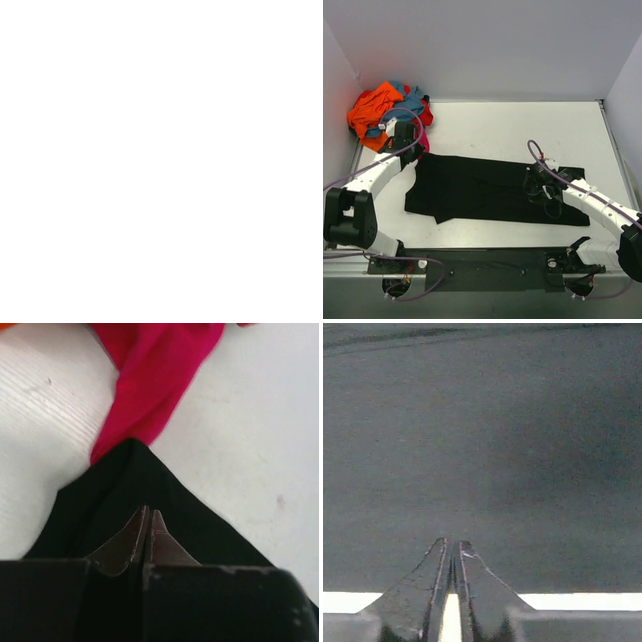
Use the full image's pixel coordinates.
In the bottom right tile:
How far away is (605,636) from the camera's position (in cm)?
3.2

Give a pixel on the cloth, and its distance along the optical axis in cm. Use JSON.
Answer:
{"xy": [461, 410], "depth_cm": 17.9}

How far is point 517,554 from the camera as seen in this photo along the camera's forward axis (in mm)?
208

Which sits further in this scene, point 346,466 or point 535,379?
point 346,466

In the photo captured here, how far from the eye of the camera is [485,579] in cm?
10.0

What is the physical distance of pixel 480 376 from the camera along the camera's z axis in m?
0.172

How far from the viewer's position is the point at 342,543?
0.705ft

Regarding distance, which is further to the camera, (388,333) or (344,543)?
(344,543)

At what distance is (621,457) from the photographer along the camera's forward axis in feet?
0.597

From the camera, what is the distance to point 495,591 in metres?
0.092

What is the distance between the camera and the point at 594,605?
21.8cm

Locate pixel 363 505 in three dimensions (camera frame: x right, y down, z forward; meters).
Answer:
(-0.062, 0.012, 0.203)

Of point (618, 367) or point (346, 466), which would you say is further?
point (346, 466)

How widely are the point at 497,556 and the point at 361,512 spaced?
0.076 m

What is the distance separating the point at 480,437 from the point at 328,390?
7.3cm

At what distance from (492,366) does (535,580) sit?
114 mm

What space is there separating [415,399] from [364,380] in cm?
2.4

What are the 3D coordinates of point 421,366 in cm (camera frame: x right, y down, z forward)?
(-2.6, -5.0, 17.2)
